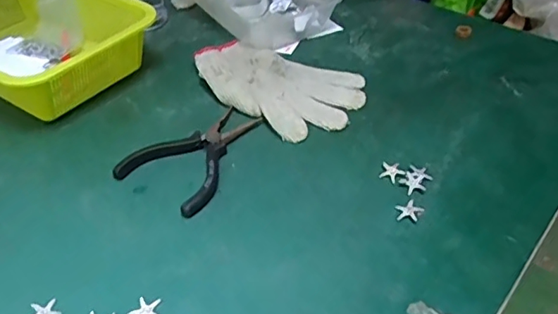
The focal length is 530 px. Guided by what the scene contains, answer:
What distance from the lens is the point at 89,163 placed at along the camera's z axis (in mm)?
515

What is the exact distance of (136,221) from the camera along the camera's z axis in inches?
18.07

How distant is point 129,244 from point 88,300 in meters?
0.059

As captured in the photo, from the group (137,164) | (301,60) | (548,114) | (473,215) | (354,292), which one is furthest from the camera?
(301,60)

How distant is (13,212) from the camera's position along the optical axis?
46.0 centimetres

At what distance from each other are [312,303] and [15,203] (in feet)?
0.915

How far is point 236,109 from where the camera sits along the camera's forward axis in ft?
1.892

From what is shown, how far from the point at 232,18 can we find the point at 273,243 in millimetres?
363

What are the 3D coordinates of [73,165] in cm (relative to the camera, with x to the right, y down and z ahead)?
(-20.0, 0.9, 51.1)

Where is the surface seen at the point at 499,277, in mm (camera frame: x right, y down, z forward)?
(169, 92, 404)

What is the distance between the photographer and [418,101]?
0.579m

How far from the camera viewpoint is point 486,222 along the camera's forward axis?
17.74 inches

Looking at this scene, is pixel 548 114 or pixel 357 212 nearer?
pixel 357 212

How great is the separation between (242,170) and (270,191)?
0.125ft

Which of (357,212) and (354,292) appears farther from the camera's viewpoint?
(357,212)

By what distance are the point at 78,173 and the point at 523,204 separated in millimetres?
411

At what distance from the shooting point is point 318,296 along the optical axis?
1.298 ft

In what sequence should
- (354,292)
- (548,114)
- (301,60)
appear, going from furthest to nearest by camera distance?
(301,60) > (548,114) > (354,292)

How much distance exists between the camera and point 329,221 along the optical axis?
17.87 inches

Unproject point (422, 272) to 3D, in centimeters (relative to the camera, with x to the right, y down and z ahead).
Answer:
(11.1, 9.0, 40.9)

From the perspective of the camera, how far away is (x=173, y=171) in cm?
50.9

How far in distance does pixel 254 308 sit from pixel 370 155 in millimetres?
202

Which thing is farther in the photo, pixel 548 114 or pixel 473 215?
pixel 548 114
